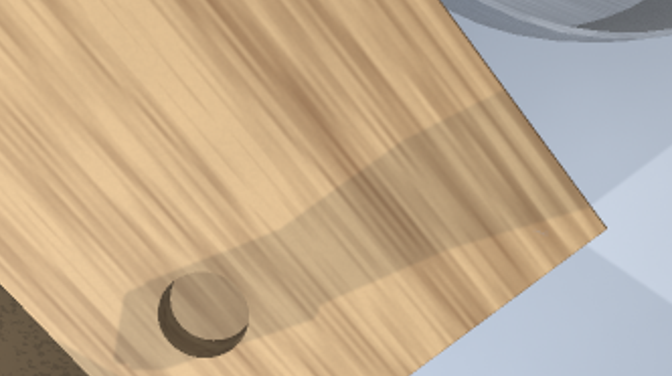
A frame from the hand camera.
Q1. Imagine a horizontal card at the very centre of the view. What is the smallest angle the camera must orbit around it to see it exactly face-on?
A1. Approximately 9°

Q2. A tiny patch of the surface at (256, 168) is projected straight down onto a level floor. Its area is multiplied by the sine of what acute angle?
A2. Approximately 90°

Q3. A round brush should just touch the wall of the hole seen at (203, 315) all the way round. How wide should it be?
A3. Approximately 1.9 centimeters

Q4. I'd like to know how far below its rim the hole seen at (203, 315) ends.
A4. Approximately 0.9 centimeters

